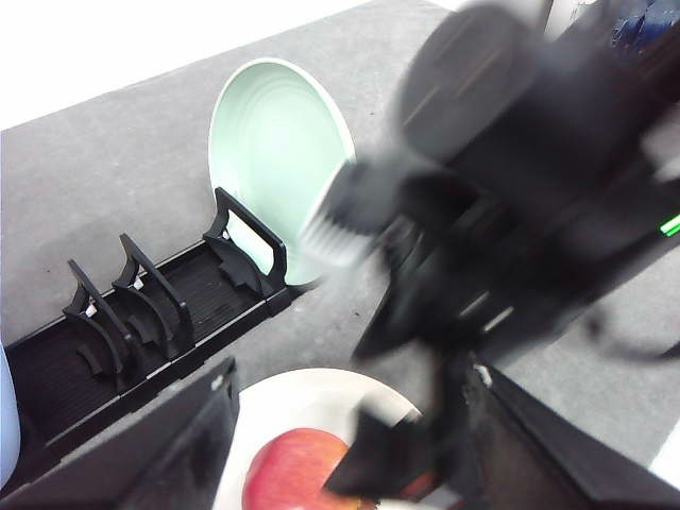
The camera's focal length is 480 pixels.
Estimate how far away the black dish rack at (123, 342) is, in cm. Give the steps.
Real size ≈ 13.0 cm
Edge pixels: (68, 262), (156, 392)
Apparent size = √((156 - 68)² + (392 - 262)²) = 157 px
Distance = focal length × real size / apparent size = 480 × 13.0 / 157 = 39.7 cm
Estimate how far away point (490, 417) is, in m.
0.104
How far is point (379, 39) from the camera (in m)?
0.849
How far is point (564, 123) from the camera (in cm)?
14.3
